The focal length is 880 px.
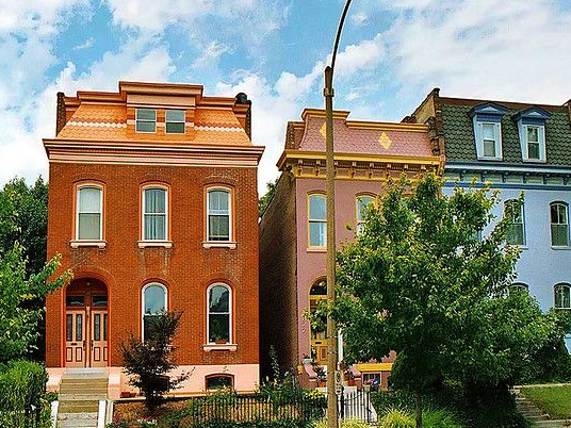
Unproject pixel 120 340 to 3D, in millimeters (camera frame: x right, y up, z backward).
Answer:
(-5508, -4225, -29313)

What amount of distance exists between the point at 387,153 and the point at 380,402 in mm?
11007

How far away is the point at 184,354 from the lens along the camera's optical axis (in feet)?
97.1

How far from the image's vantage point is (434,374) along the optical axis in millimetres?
19185

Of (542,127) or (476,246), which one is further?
(542,127)

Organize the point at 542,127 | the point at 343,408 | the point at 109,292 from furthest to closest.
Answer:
the point at 542,127, the point at 109,292, the point at 343,408

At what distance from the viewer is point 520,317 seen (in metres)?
19.4

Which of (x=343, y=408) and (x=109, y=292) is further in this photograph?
(x=109, y=292)

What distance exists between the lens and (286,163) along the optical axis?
31.4 m

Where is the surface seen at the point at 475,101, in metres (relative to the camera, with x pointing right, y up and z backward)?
(7.63, 4.51, -35.17)

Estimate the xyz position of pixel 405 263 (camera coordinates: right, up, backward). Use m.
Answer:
(2.47, -1.02, -18.06)

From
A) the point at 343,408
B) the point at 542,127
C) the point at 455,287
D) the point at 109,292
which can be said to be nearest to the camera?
the point at 455,287

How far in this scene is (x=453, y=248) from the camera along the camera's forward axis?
765 inches

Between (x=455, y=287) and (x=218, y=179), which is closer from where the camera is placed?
(x=455, y=287)

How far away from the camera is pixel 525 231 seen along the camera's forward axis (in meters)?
34.3

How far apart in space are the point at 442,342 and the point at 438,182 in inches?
144

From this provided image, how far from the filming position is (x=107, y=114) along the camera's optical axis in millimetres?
31350

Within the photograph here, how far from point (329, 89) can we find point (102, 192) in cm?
1675

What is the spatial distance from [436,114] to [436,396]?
12.6m

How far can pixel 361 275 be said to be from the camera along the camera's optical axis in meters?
18.7

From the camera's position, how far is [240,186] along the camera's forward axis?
1203 inches

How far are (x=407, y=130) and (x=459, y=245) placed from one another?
14.4 meters

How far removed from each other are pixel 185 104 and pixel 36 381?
12.8m
